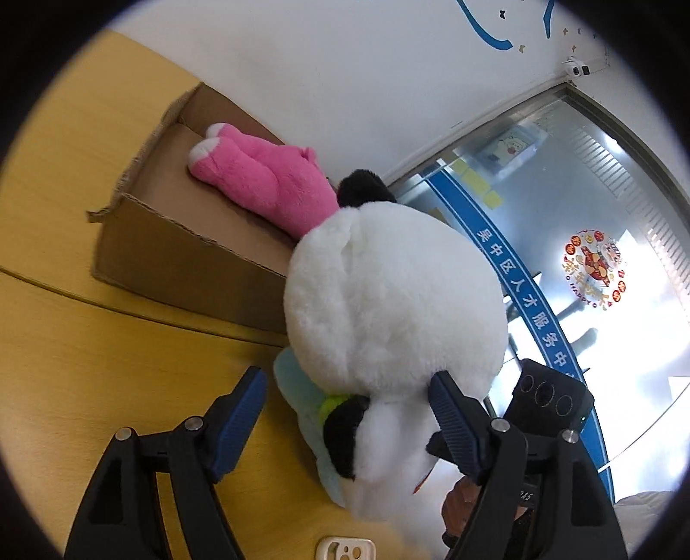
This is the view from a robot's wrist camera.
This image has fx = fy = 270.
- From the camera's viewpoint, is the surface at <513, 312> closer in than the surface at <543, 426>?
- No
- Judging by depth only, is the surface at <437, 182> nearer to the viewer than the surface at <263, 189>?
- No
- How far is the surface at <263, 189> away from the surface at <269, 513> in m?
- 0.372 metres
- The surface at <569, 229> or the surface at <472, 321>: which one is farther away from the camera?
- The surface at <569, 229>
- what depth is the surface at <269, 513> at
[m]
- 0.161 metres
